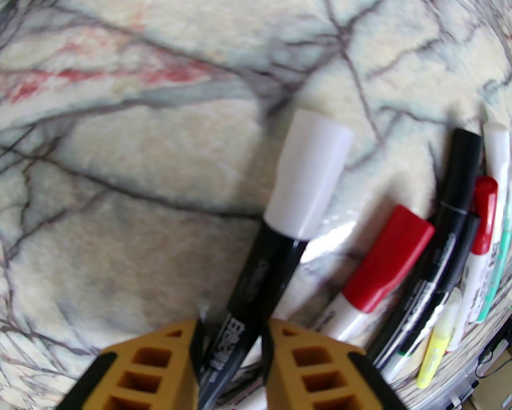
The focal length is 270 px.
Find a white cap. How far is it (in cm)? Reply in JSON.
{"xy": [317, 144], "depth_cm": 6.2}
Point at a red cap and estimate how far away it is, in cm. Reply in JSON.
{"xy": [406, 235], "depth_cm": 7.3}
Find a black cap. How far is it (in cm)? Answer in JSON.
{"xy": [456, 198], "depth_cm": 7.3}
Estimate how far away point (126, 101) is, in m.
0.07
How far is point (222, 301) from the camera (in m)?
0.09
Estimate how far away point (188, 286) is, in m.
0.08
